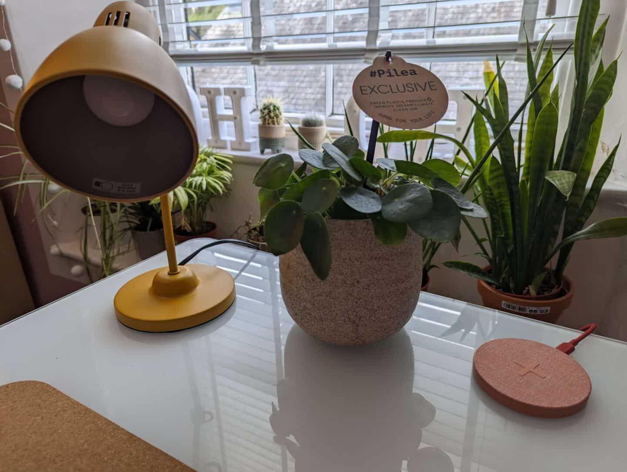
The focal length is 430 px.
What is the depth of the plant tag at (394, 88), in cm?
51.3
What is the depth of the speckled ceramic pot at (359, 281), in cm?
53.8
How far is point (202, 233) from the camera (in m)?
1.383
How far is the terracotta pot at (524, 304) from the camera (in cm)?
85.8
